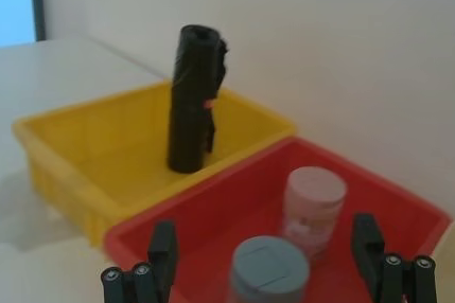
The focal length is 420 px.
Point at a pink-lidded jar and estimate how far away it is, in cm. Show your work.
Pixel: (315, 191)
Edge pixels: (284, 203), (336, 221)
Apparent size = √((336 - 284)² + (221 - 203)²) = 55 px
Actual size ≈ 4.6 cm
Distance = focal length × actual size / apparent size = 420 × 4.6 / 55 = 35.1 cm
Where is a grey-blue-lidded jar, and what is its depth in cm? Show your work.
Pixel: (270, 268)
Edge pixels: (230, 277), (308, 277)
Apparent size = 308 - 230 = 78 px
Actual size ≈ 4.9 cm
Distance = focal length × actual size / apparent size = 420 × 4.9 / 78 = 26.4 cm
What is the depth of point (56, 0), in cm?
84.6
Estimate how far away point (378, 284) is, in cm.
14.8
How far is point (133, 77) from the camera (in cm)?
67.6
